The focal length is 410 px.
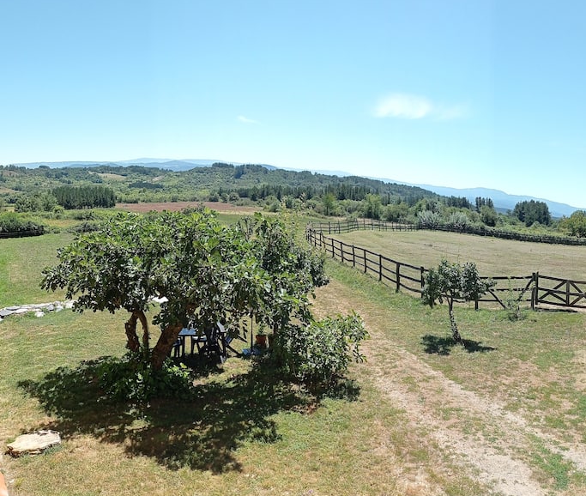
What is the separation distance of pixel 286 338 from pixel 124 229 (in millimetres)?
3961

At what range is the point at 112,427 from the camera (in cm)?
726

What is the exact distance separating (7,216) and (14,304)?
35.4 meters

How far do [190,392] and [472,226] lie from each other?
2630 inches

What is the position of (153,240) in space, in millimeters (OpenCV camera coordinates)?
(-2496, -129, 7395)

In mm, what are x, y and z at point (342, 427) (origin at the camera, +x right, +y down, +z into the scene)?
(904, 3264, 7537)

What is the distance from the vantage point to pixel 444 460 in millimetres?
6565

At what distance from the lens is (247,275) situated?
6849 mm

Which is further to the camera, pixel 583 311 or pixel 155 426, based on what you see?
pixel 583 311

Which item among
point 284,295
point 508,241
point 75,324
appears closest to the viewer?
point 284,295

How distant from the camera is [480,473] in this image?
624 centimetres

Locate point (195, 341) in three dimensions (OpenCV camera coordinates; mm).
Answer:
(-2463, 2369, 10460)

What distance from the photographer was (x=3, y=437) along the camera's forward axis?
22.5 feet

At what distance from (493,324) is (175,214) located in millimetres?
10907

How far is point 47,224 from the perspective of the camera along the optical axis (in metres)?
48.2

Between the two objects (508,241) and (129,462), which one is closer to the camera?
(129,462)

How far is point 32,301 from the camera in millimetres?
15903

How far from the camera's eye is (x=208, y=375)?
968 cm

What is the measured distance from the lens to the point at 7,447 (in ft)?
21.2

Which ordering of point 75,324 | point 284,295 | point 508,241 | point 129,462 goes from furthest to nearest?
point 508,241 > point 75,324 > point 284,295 > point 129,462

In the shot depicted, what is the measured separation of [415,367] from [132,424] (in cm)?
669

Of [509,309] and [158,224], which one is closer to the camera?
[158,224]

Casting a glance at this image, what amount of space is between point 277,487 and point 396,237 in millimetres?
43872
